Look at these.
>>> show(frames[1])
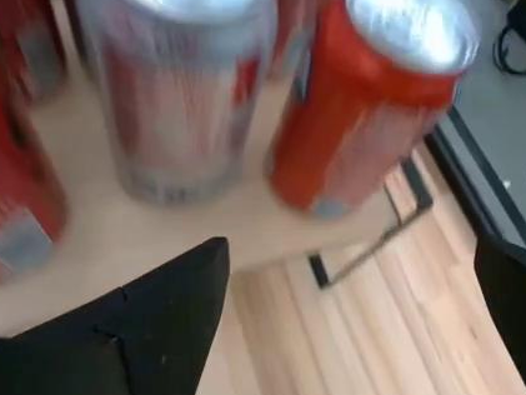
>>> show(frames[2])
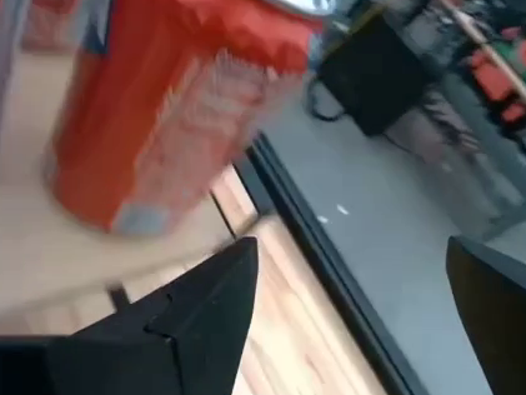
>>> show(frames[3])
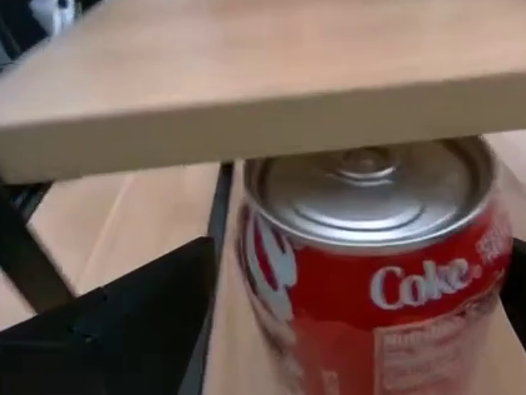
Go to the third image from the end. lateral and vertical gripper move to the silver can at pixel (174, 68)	left: 5.5 centimetres, up: 4.5 centimetres
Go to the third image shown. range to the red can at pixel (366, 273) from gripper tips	3.5 centimetres
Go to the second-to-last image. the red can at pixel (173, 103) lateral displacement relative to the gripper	left: 5.4 centimetres
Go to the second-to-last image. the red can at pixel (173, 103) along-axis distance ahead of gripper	2.6 centimetres
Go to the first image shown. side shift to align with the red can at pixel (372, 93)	right: 0.9 centimetres
